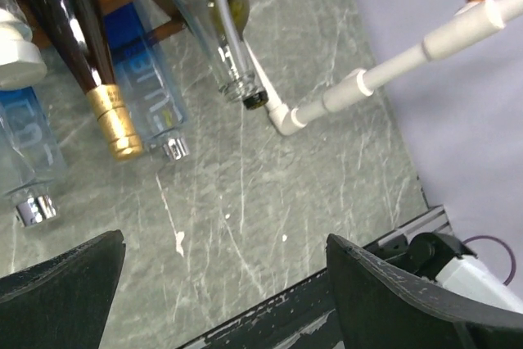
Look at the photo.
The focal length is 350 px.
the depth move for the wine bottle at 69,18 to reach the silver cap at 8,65, relative to the camera, is closer
To come in line with the gripper, the silver cap at 8,65 has to travel across the image to the right.
The wine bottle at 69,18 is out of line with the gripper, and to fix that it must be moved in the image to the right.
